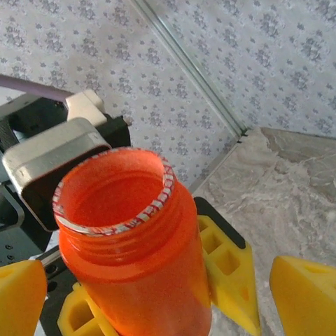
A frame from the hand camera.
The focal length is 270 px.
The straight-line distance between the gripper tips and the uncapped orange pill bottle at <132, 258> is 2.4 centimetres.
